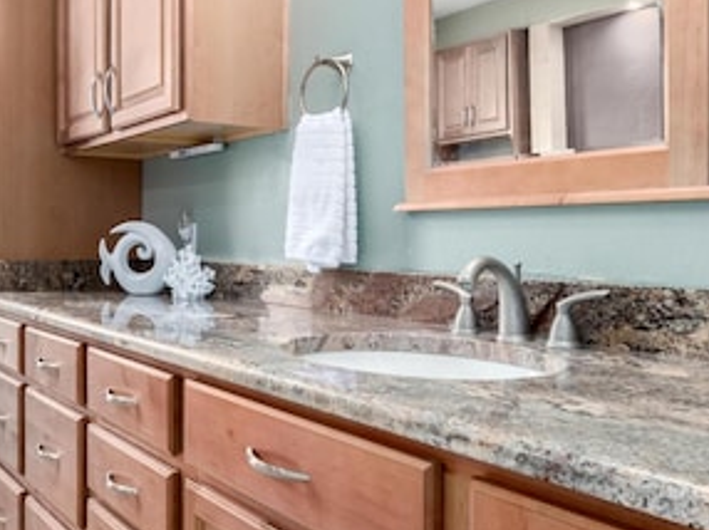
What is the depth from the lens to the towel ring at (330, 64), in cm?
185.7
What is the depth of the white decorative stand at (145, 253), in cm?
239.6
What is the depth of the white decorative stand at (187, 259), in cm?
223.0
